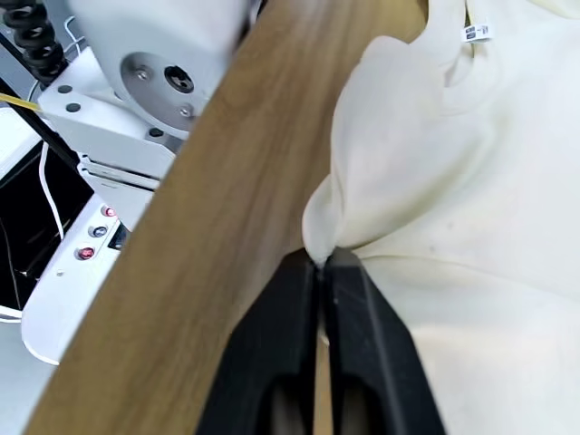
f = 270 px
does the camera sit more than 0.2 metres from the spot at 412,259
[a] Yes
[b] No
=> [b]
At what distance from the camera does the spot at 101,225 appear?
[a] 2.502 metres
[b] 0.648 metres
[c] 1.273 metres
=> [b]
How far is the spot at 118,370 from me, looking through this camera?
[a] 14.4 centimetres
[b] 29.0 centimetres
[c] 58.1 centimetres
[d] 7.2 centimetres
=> [d]
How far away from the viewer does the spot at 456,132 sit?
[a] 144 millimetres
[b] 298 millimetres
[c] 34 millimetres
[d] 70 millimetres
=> [a]
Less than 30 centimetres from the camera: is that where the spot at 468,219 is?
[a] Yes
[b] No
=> [a]
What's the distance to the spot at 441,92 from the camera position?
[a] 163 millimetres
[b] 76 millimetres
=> [a]
